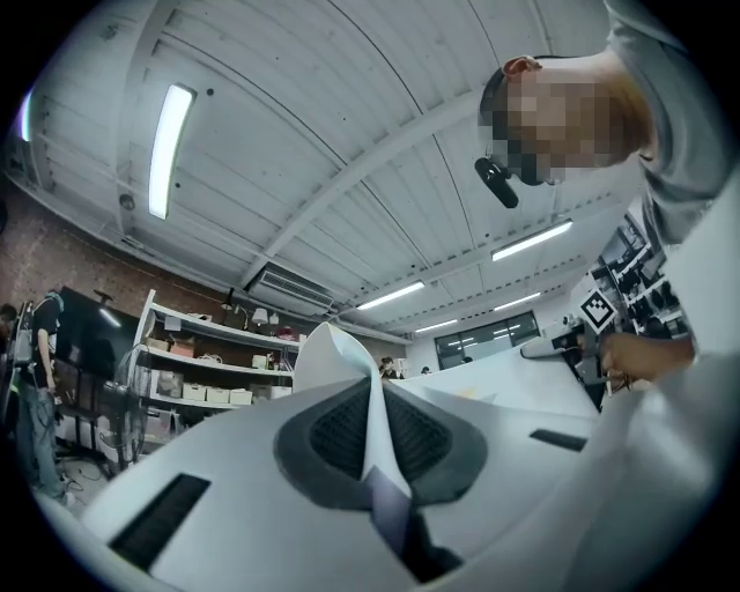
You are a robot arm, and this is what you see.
Prompt: Which is closest to the camera between the surface at x=258, y=332 and the surface at x=399, y=325?
Response: surface at x=258, y=332

Prompt: In this picture, how far from the camera is the surface at x=276, y=301? (in feet) Just the number.
Response: 8.9

Prompt: The surface at x=229, y=309 vs the surface at x=458, y=258, which is nearer the lens?
Response: surface at x=229, y=309

Prompt: Which is the far one, the surface at x=442, y=308 or the surface at x=391, y=208?
Response: surface at x=442, y=308

Prompt: Measure the straight-line distance from the surface at x=258, y=332 to the surface at x=229, y=309. (in feet) Just the number.
Response: 1.6

Prompt: How far apart, point to point, are the surface at x=442, y=308 and the surface at x=391, y=208? (in feet) Just the number.
Response: 10.8

